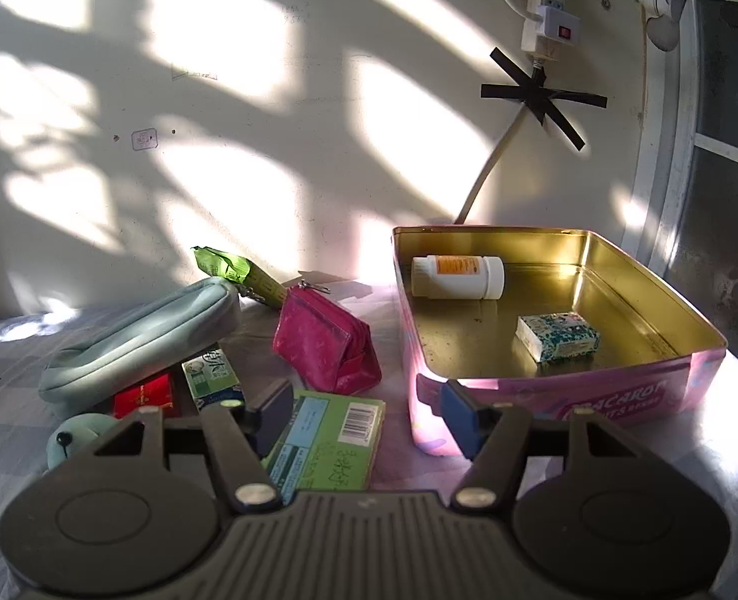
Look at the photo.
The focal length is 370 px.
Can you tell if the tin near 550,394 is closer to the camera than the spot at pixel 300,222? Yes
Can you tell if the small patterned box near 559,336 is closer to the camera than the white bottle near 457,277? Yes
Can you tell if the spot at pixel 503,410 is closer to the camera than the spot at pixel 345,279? Yes
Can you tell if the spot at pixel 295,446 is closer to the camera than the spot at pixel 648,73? Yes
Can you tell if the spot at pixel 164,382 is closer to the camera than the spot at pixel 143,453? No
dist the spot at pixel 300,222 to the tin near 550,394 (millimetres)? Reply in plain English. It comes to 352 mm.
